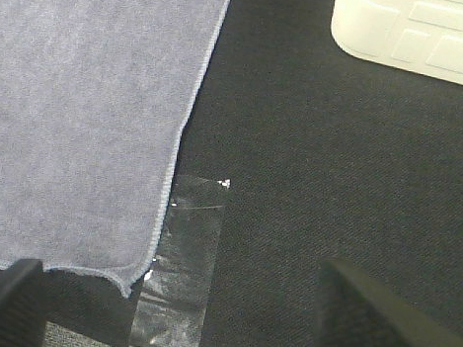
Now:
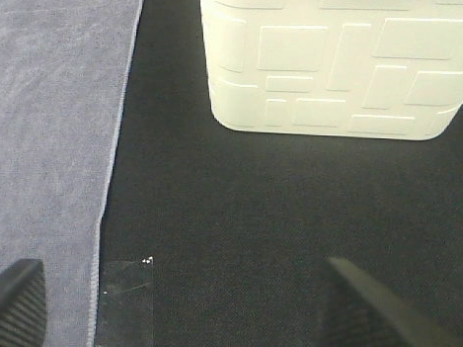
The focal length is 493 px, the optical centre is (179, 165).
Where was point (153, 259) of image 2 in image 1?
[230, 182]
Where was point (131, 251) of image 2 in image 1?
[209, 168]
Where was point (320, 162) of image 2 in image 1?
[444, 114]
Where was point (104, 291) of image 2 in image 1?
[173, 203]
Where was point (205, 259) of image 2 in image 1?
[286, 196]
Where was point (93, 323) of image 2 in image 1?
[157, 233]
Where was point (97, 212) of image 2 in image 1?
[180, 118]
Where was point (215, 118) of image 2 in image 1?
[333, 37]
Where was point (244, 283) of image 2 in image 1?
[323, 231]
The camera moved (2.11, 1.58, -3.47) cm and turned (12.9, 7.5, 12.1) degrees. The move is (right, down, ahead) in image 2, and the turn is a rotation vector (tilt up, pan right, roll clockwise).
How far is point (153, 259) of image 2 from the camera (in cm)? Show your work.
Same point in image 1: (230, 182)
Lens distortion: small
With the camera's turn undone = (230, 182) rotated by (-12.9, -7.5, -12.1) degrees = (181, 290)
Parallax in y = 290 − 259 = 31 px
Pixels from centre = 290 − 165 = 125 px
Depth = (focal length × move down − pixels from centre × move ahead) ÷ parallax = (493 × 1.58 − 125 × (-3.47)) ÷ 31 = (778.94 − (-433.75)) ÷ 31 = 1212.69 ÷ 31 = 39.1 cm
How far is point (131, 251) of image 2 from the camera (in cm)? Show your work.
Same point in image 1: (209, 168)
Lens distortion: small
With the camera's turn undone = (209, 168) rotated by (-12.9, -7.5, -12.1) degrees = (156, 281)
Parallax in y = 281 − 251 = 30 px
Pixels from centre = 281 − 165 = 116 px
Depth = (focal length × move down − pixels from centre × move ahead) ÷ parallax = (493 × 1.58 − 116 × (-3.47)) ÷ 30 = (778.94 − (-402.52)) ÷ 30 = 1181.46 ÷ 30 = 39.4 cm
